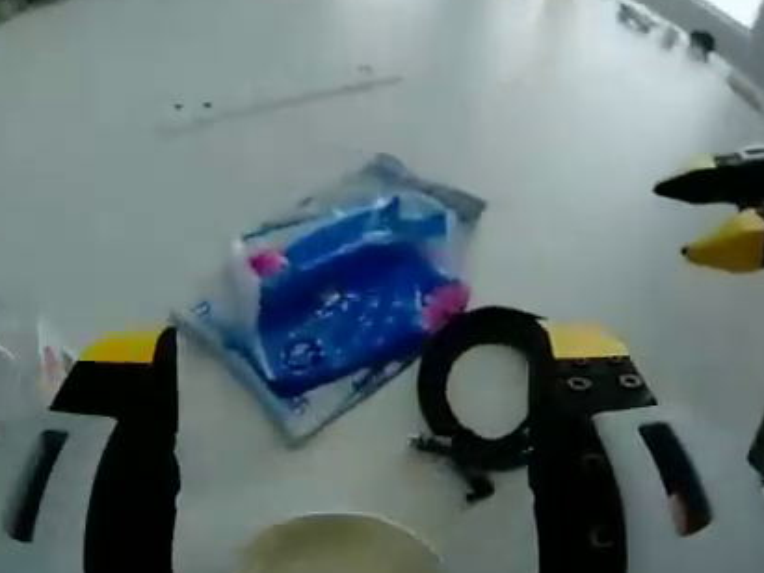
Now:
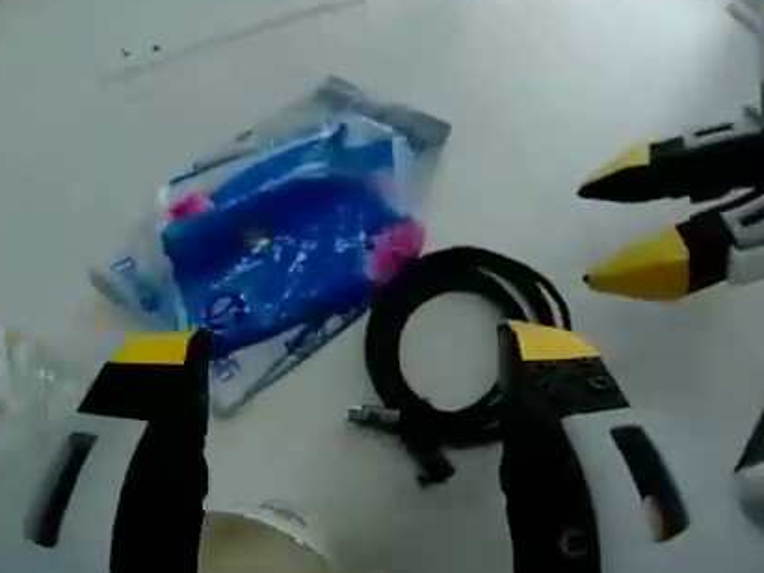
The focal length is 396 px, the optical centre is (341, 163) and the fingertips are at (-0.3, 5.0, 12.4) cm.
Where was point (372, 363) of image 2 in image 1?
[424, 400]
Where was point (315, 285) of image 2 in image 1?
[379, 335]
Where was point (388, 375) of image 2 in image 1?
[438, 410]
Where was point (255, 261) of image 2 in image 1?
[327, 313]
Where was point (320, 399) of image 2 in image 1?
[381, 430]
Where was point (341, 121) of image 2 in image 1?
[394, 194]
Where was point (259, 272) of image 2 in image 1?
[331, 322]
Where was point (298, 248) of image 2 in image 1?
[364, 303]
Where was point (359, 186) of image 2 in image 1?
[414, 253]
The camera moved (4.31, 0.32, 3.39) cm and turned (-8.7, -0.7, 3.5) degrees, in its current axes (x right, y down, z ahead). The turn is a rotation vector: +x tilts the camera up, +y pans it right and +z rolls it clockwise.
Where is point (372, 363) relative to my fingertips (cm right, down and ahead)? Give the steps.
Match in image 1: (424, 400)
Lens distortion: too large to triangulate
Estimated depth ≈ 17.7 cm
Right of the camera ≈ 1.5 cm
Down from the camera ≈ 9.9 cm
From the fingertips = (right, down, depth) - fingertips = (1.5, 9.9, 17.7) - (-0.3, 5.0, 12.4) = (1.8, 4.9, 5.3) cm
Between the fingers? no
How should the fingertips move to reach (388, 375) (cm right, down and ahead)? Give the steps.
Match in image 1: (438, 410)
Lens distortion: too large to triangulate
Estimated depth ≈ 17.0 cm
Right of the camera ≈ 2.3 cm
Down from the camera ≈ 10.2 cm
From the fingertips = (right, down, depth) - fingertips = (2.3, 10.2, 17.0) - (-0.3, 5.0, 12.4) = (2.6, 5.2, 4.6) cm
Between the fingers? no
